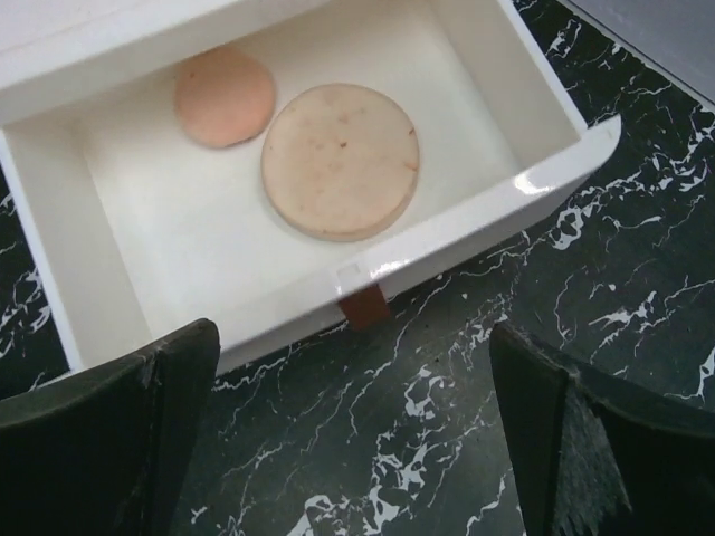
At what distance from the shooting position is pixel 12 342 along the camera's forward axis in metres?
0.442

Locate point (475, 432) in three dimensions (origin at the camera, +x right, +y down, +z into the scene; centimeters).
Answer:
(9.6, 13.3, 38.7)

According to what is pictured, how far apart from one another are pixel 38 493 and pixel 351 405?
34.3 centimetres

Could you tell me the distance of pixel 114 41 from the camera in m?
0.205

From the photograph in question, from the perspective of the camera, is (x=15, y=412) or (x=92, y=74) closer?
(x=15, y=412)

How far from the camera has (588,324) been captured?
398 mm

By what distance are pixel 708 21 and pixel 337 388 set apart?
1.473ft

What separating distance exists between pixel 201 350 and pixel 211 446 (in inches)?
12.04

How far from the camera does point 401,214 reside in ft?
0.882

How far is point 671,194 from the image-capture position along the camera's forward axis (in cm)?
41.8

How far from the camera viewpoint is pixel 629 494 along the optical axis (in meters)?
0.068

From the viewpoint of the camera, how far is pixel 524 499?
11.6 cm

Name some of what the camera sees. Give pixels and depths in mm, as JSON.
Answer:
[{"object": "open drawer", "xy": [461, 223], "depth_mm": 201}]

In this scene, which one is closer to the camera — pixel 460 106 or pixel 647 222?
pixel 460 106

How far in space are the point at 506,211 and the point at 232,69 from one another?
18.4cm

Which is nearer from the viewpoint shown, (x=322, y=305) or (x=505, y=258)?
(x=322, y=305)

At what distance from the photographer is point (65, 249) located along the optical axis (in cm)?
22.7

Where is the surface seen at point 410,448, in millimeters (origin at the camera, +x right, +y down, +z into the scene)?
(43, 146, 389)
